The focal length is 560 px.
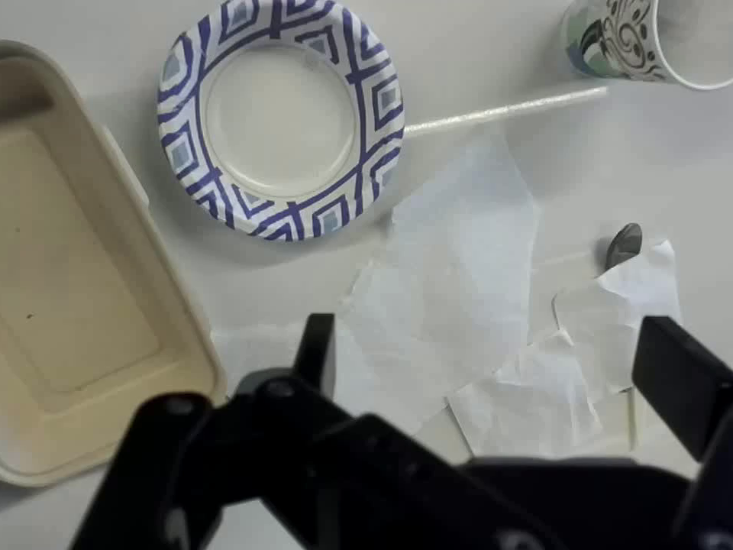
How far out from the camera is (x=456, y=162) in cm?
41.8

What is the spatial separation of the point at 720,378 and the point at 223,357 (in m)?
0.344

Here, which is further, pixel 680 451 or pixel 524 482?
pixel 680 451

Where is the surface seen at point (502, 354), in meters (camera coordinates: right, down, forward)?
(0.115, 0.068, 0.472)

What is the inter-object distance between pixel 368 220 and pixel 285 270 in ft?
0.233

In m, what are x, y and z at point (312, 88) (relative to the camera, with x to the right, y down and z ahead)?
(-0.036, -0.125, 0.375)

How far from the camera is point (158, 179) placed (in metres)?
0.370

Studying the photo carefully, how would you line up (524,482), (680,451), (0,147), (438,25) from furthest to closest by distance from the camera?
1. (680,451)
2. (438,25)
3. (0,147)
4. (524,482)

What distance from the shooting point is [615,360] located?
505 mm

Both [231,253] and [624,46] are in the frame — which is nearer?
[624,46]

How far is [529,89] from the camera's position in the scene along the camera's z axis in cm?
41.8

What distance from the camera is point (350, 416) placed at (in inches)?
3.96

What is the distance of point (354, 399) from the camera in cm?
44.8

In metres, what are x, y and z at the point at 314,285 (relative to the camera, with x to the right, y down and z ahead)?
(-0.039, 0.008, 0.416)

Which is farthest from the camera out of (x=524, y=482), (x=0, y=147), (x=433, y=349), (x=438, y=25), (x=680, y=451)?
(x=680, y=451)

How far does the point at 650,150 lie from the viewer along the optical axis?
1.509ft

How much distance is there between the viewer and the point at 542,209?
17.64 inches

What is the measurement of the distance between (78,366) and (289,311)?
5.80 inches

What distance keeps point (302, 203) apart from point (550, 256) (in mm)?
213

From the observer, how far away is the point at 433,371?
459 millimetres

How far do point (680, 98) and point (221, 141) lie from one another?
14.41 inches

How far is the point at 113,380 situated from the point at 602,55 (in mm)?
401

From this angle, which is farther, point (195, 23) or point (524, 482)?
point (195, 23)
